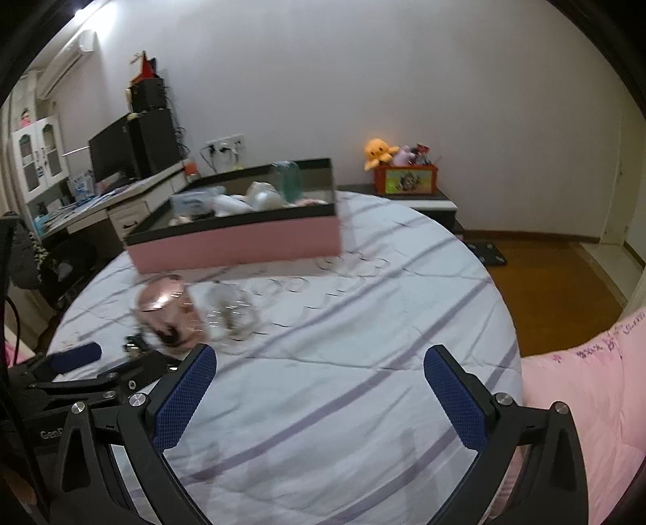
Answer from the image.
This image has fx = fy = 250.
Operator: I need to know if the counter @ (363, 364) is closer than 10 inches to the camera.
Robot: Yes.
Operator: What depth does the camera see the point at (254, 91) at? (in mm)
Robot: 1033 millimetres or so.
